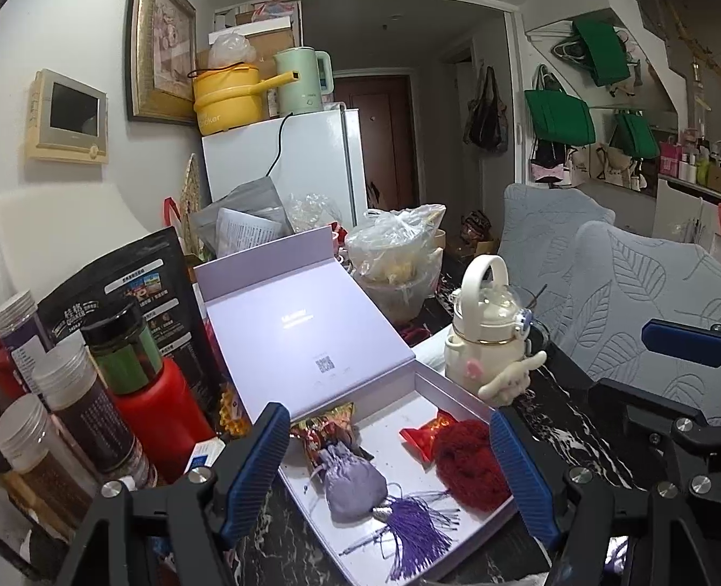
Identify whichever of the point at 468,165 and the lilac pouch at 353,485 lies farther from the camera.
the point at 468,165
What's the camera's distance to the point at 495,174 in millimetres? No need to be exact.
2121 mm
Let me know the depth of the point at 309,202. Give it in millimetres. No need to be exact.
770 mm
Which lies at the greater depth: the point at 411,579 or the point at 250,162?
the point at 250,162
Less than 200 mm between the lens and the point at 356,414?
no
